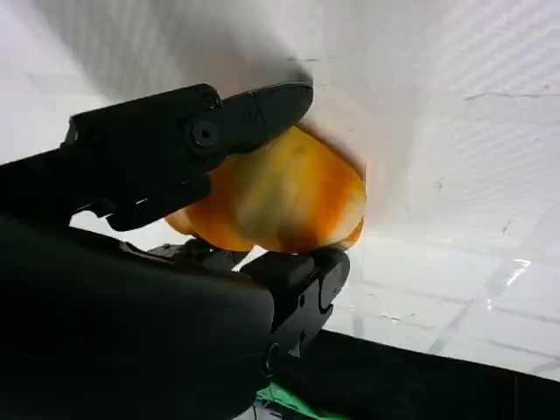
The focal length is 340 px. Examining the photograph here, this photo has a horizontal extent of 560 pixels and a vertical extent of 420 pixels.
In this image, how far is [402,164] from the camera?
0.140 meters

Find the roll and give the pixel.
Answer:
(281,200)

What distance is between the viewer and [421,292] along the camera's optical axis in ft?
0.766

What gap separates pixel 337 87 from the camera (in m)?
0.121

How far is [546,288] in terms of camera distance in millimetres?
179

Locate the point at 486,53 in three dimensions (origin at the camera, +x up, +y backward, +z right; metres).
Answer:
(0.045, -0.096, 0.058)

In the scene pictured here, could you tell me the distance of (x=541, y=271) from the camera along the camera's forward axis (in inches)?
6.61

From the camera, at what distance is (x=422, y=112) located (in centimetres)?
11.8

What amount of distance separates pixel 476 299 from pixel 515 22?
0.581 ft

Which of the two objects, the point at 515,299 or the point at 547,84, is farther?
the point at 515,299

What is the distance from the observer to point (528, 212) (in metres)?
0.138

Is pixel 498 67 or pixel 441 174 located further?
pixel 441 174

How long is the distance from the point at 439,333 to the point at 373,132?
0.229 m

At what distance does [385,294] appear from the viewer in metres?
0.252

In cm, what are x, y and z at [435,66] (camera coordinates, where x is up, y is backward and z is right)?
(4.5, -10.4, 4.7)

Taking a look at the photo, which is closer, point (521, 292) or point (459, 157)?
point (459, 157)

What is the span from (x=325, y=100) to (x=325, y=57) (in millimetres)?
17

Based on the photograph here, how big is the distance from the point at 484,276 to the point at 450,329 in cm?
10.5
